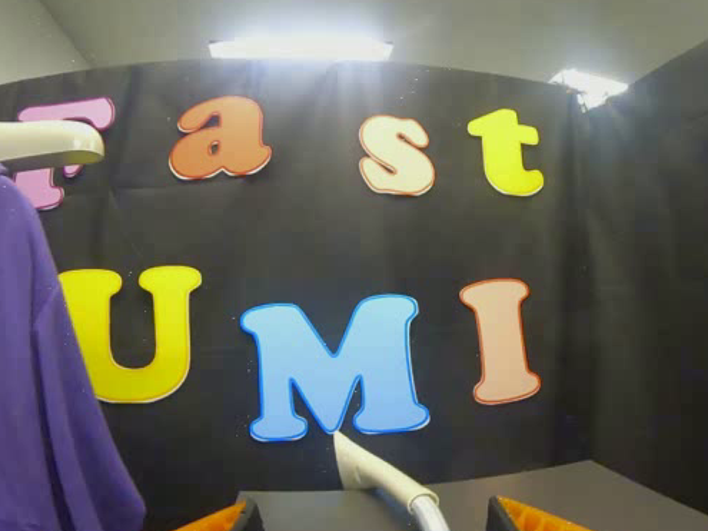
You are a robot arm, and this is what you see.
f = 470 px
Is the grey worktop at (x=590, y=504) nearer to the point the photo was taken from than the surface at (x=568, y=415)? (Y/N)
Y
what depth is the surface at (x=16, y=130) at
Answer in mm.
approx. 355 mm
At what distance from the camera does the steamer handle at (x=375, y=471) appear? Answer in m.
approx. 0.510 m
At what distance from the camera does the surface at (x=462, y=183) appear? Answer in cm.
approx. 105.1 cm
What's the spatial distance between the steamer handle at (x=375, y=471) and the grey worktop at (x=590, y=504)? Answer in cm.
approx. 26.5 cm
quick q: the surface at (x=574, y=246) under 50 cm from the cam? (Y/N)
N
